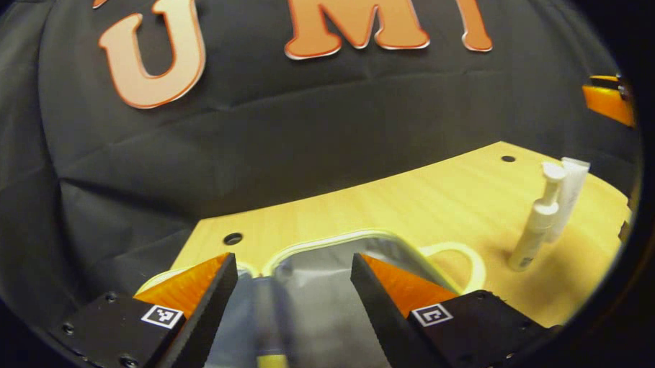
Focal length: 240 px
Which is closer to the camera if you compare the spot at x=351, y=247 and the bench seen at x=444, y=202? spot at x=351, y=247
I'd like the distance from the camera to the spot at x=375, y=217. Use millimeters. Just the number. 529
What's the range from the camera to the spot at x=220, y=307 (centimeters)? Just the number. 9.7
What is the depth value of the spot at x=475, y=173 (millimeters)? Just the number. 593
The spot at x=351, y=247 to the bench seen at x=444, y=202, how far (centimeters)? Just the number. 29.3
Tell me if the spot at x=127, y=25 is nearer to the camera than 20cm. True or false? false
